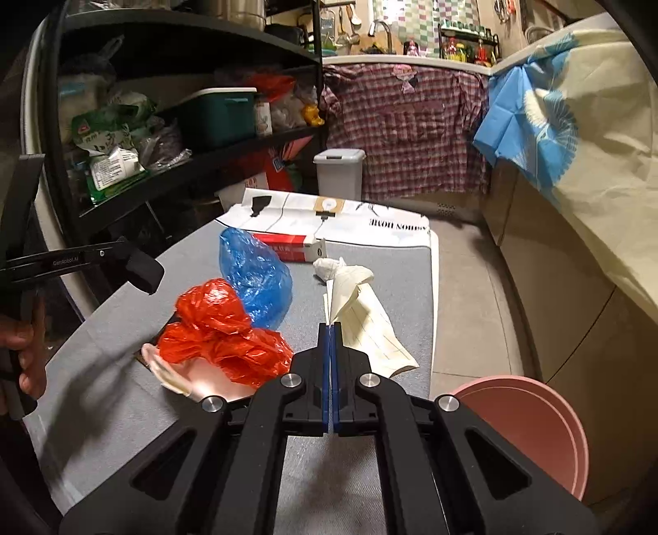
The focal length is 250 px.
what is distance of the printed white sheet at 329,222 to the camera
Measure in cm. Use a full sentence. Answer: The printed white sheet at 329,222 is at a depth of 47.8 cm.
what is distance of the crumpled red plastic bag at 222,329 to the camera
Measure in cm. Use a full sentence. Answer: The crumpled red plastic bag at 222,329 is at a depth of 17.7 cm.
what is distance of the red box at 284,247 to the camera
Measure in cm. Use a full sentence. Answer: The red box at 284,247 is at a depth of 37.2 cm.
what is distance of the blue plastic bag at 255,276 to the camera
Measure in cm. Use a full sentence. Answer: The blue plastic bag at 255,276 is at a depth of 27.6 cm.
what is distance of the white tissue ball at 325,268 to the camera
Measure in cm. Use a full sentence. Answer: The white tissue ball at 325,268 is at a depth of 32.8 cm.
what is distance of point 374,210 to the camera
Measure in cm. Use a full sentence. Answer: Point 374,210 is at a depth of 48.2 cm.
